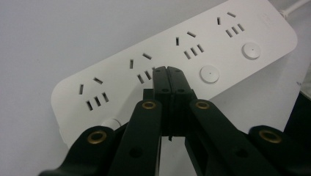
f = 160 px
What's the range from the camera to the round buttons @ x=209, y=74? -> around 0.123 m
Estimate the camera's range to the point at x=159, y=15. -> around 0.174 m
If I drew a straight line from the round buttons @ x=209, y=74 to the point at x=202, y=124, how long would it be? -> around 0.070 m
Along the viewing direction, how far away is the point at x=34, y=10? -> around 0.173 m
Could you figure out which of the point at x=46, y=111 and the point at x=134, y=70 is farther away? -> the point at x=46, y=111
